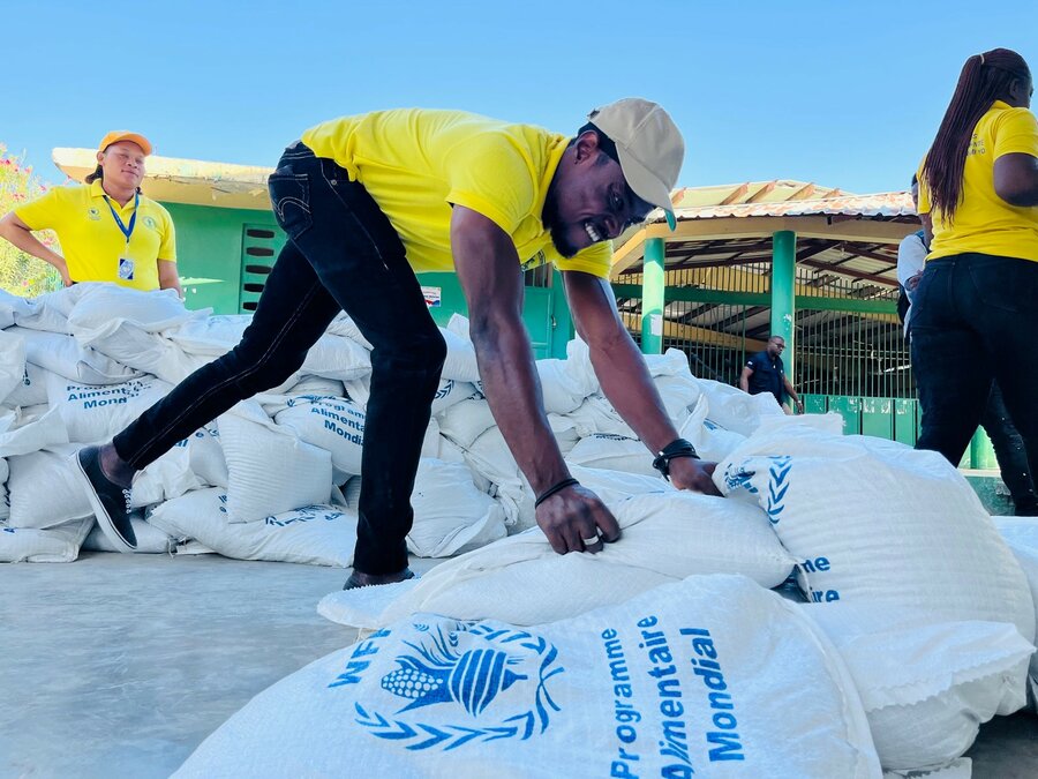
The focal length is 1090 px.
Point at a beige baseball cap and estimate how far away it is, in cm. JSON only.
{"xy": [645, 148], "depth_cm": 192.5}
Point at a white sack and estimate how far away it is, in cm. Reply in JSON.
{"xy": [583, 577], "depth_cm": 163.6}
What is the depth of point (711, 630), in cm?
140.9
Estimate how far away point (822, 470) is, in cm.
165.0
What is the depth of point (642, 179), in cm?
192.2
